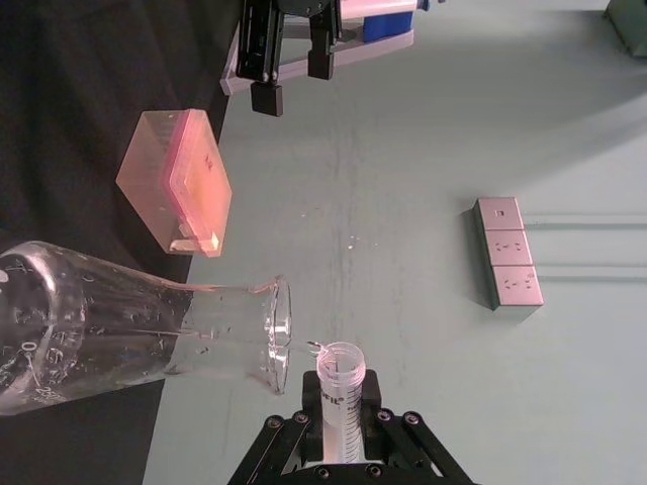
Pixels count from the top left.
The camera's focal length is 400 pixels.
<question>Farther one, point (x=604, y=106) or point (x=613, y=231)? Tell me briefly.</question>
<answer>Point (x=604, y=106), it's more distant.</answer>
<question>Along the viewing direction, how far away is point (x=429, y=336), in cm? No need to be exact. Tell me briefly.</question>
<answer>That's 77 centimeters.</answer>
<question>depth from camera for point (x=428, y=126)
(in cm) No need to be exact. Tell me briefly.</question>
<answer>Close to 104 centimeters.</answer>
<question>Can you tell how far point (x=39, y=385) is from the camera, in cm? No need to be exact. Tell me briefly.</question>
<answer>Roughly 13 centimeters.</answer>
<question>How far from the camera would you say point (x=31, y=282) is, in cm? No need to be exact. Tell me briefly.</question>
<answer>It's about 13 centimeters away.</answer>
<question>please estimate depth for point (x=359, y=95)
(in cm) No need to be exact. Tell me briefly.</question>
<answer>That's 110 centimeters.</answer>
